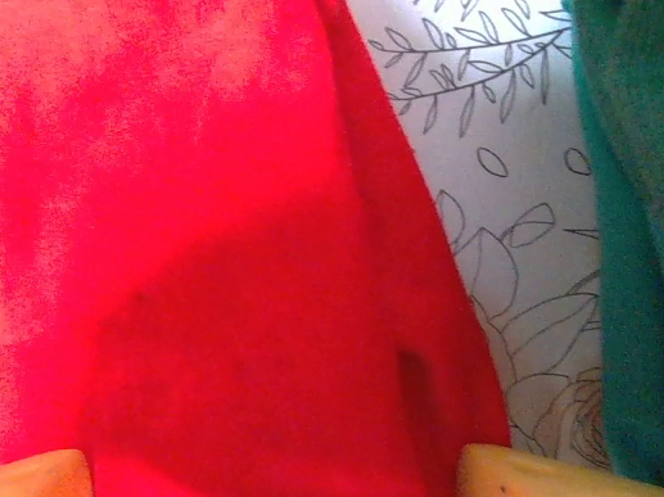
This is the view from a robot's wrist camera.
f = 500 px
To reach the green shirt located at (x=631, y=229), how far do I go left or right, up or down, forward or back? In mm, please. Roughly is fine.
Right 65 mm; up 42 mm; forward 16 mm.

